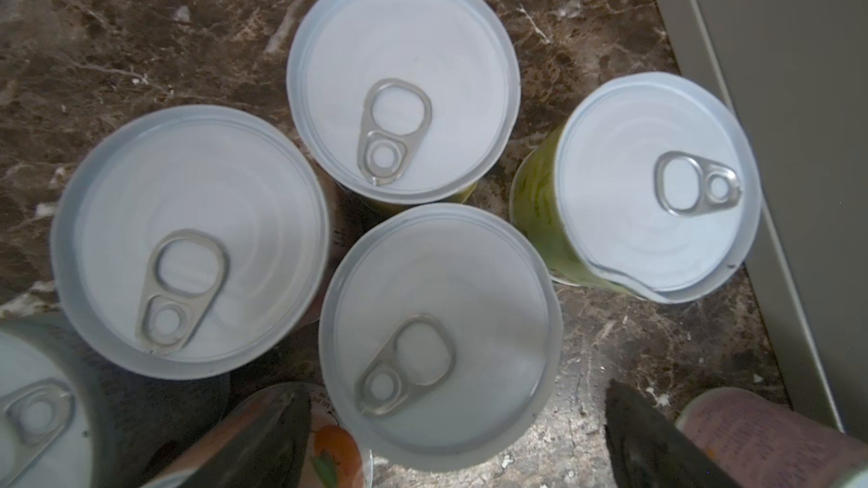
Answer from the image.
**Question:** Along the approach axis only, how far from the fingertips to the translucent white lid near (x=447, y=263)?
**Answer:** Approximately 2.4 centimeters.

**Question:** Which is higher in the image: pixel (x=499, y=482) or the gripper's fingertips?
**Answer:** The gripper's fingertips.

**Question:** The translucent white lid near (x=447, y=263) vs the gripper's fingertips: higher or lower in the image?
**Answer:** Higher.

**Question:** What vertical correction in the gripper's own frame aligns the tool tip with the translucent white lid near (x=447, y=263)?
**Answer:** 3.1 centimeters up.

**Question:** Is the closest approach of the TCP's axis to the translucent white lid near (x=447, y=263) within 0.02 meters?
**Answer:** No

